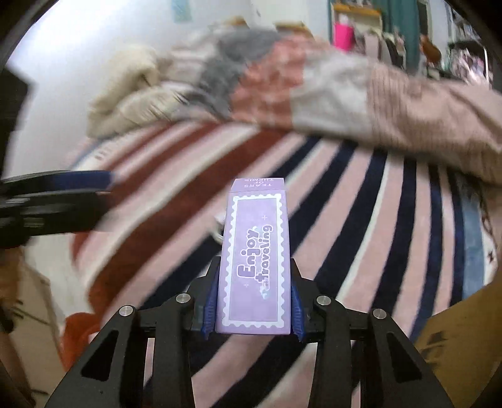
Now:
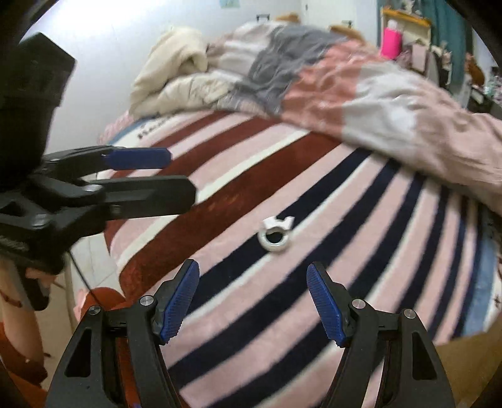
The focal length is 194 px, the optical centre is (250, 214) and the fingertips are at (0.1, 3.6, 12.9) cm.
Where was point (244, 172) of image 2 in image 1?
[194, 174]
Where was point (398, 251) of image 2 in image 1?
[370, 226]
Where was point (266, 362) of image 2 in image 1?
[242, 368]
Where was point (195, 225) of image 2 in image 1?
[151, 233]
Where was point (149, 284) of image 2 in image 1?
[113, 299]
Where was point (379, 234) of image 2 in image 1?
[346, 212]
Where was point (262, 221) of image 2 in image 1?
[215, 218]
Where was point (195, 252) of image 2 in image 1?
[152, 259]
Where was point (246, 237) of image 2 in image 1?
[200, 236]
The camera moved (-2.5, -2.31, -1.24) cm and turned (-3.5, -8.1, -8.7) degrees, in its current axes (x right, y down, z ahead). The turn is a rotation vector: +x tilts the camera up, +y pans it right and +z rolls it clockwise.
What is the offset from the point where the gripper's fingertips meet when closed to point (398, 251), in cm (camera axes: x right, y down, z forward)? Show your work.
In image 1: (370, 226)
Lens distortion: too large to triangulate
Depth by eye ~ 20.9 cm
Right of the camera ~ 20.7 cm
Down from the camera ~ 5.3 cm
Offset = (right, down, depth) - fingertips = (20.7, 5.3, 20.9) - (0.1, 3.6, 12.9) = (20.6, 1.7, 8.0) cm
Between the fingers? no
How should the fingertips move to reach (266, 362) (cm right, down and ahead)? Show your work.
In image 1: (242, 368)
Lens distortion: too large to triangulate
Depth by eye ~ 16.1 cm
Right of the camera ~ 1.7 cm
Down from the camera ~ 15.8 cm
Offset = (right, down, depth) - fingertips = (1.7, 15.8, 16.1) - (0.1, 3.6, 12.9) = (1.6, 12.2, 3.2) cm
Between the fingers? no
